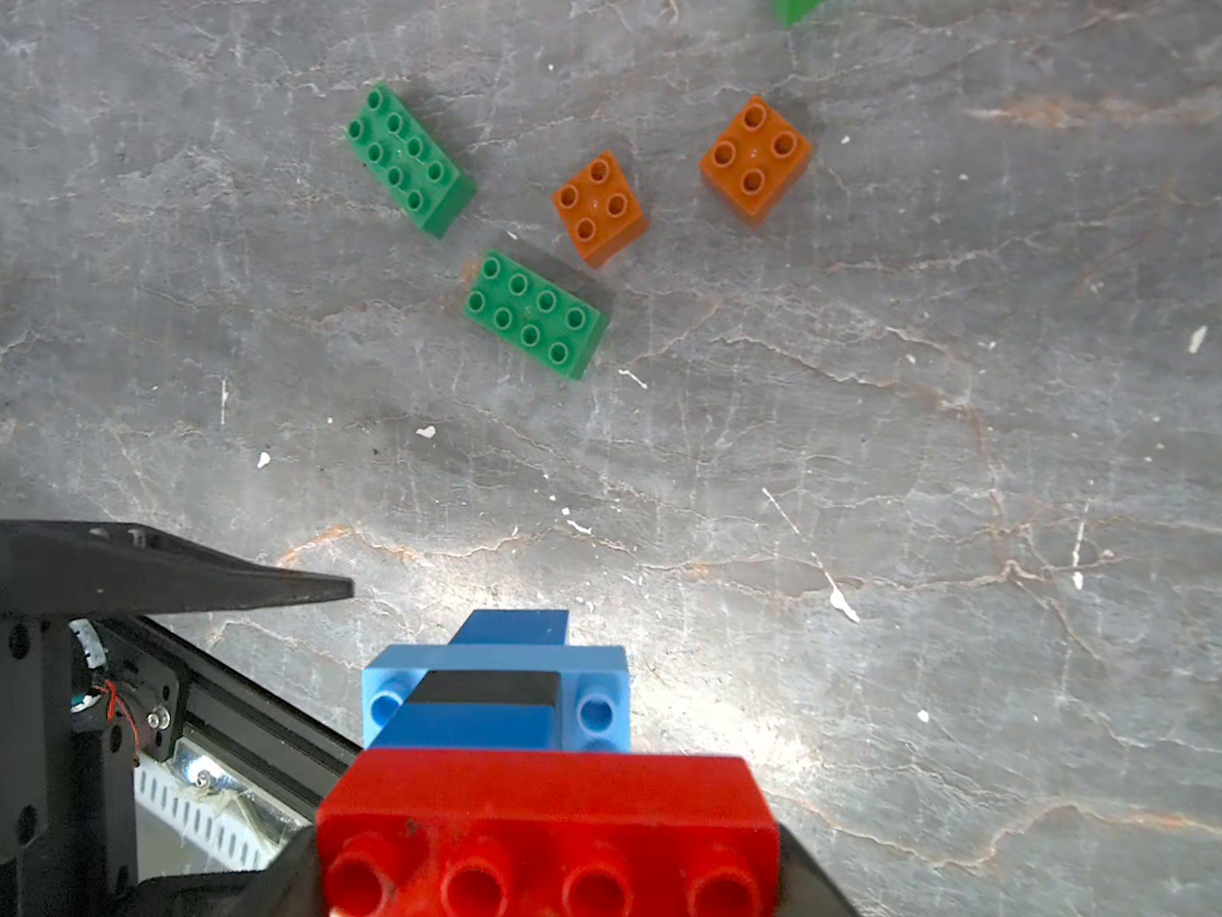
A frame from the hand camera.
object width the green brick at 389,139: 3.1 cm
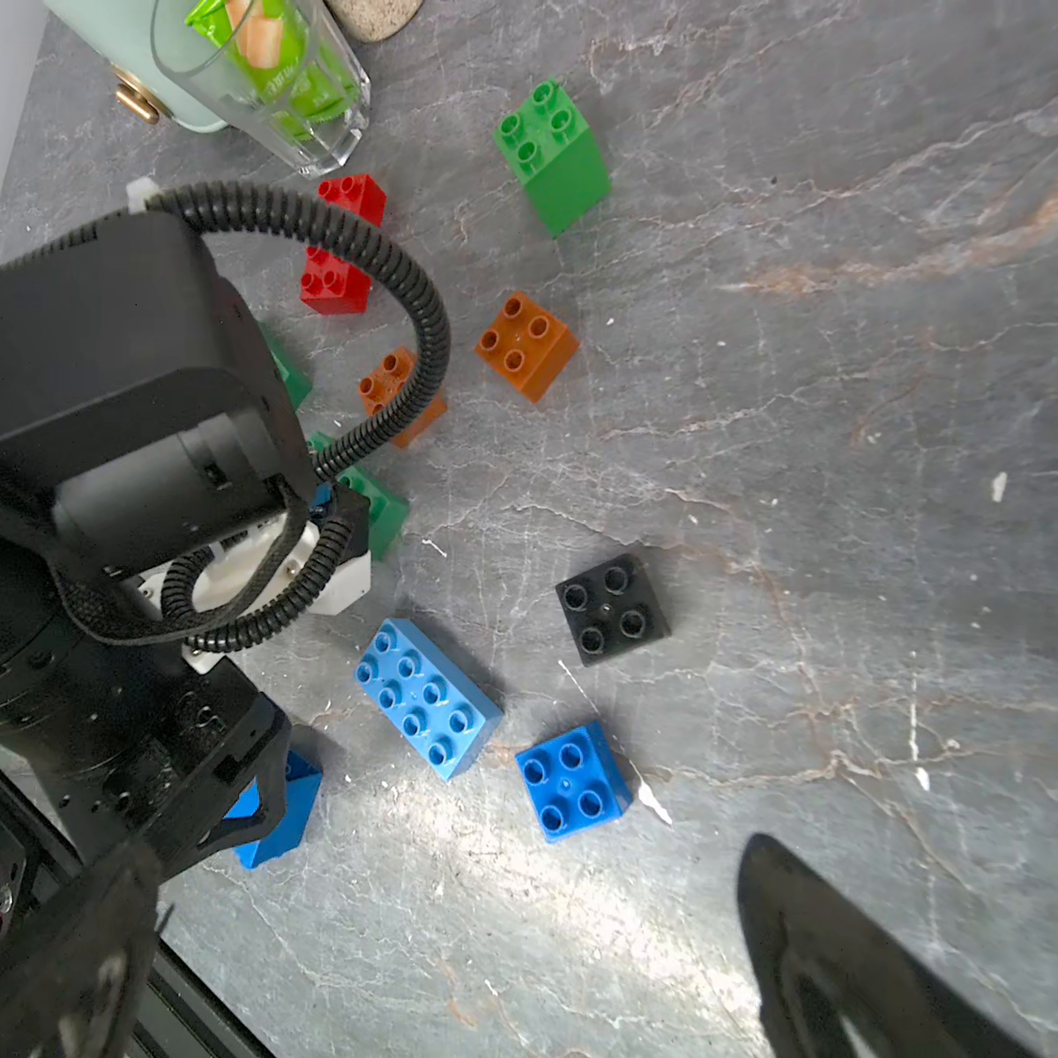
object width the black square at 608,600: 3.4 cm
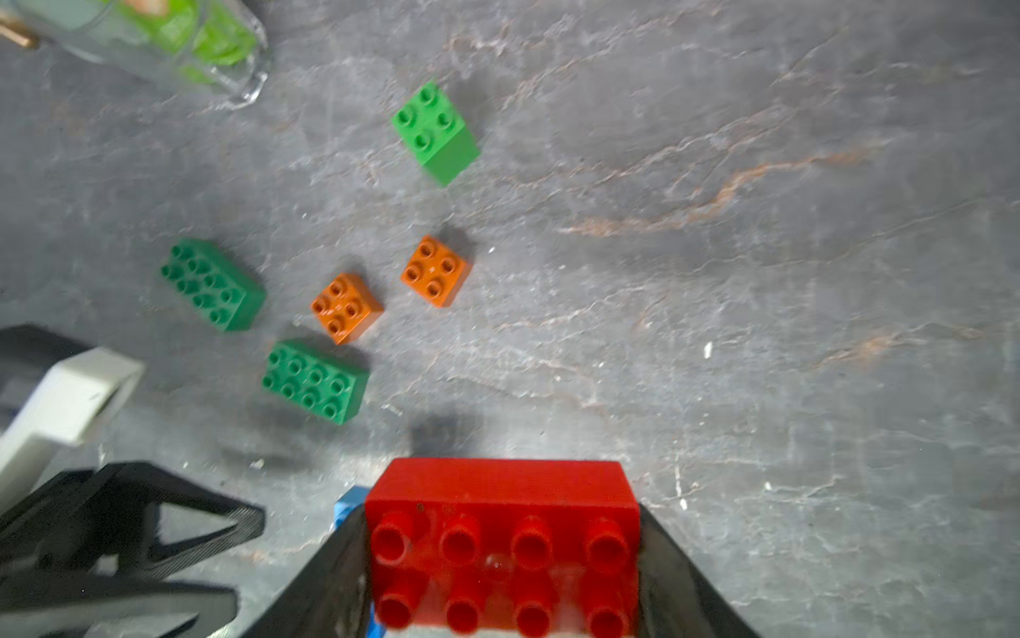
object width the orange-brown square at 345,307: 3.5 cm
